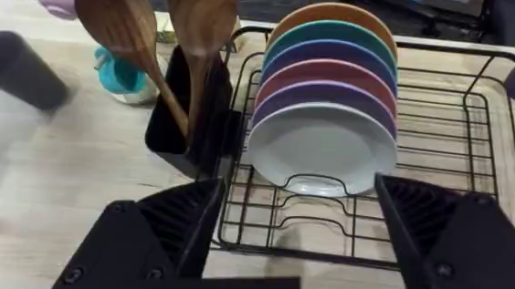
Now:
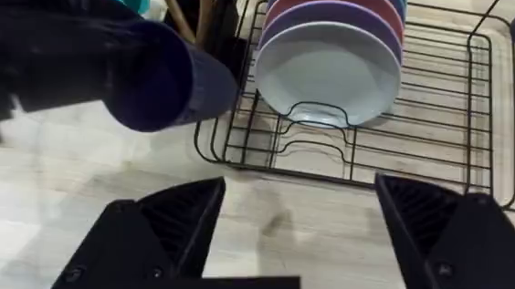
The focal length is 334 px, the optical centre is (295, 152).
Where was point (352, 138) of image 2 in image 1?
[352, 208]
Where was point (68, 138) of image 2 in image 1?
[60, 220]
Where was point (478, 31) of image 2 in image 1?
[472, 90]
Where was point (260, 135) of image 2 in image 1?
[257, 209]
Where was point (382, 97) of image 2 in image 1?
[379, 165]
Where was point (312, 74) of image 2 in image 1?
[306, 148]
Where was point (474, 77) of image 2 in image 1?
[473, 138]
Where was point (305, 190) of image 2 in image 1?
[305, 266]
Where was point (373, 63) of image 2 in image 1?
[366, 136]
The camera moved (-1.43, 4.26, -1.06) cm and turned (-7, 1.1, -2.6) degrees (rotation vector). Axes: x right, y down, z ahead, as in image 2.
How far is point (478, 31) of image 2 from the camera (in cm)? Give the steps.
Match in image 1: (472, 90)
Lens distortion: small
Corrected for the turn = (472, 90) rotated by (7, -1.1, 2.6) degrees = (472, 56)
Parallax in y = 56 - 31 = 25 px
Pixels from centre = 56 - 152 = -96 px
Depth = (focal length * move down - pixels from centre * move ahead) / parallax = (334 * 4.26 - (-96) * (-1.06)) / 25 = (1422.84 - 101.76) / 25 = 1321.08 / 25 = 52.8 cm
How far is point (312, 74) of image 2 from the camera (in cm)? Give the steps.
Match in image 1: (306, 148)
Lens distortion: small
Corrected for the turn = (306, 148) rotated by (7, -1.1, 2.6) degrees = (301, 107)
Parallax in y = 107 - 74 = 33 px
Pixels from centre = 107 - 152 = -45 px
Depth = (focal length * move down - pixels from centre * move ahead) / parallax = (334 * 4.26 - (-45) * (-1.06)) / 33 = (1422.84 - 47.7) / 33 = 1375.14 / 33 = 41.7 cm
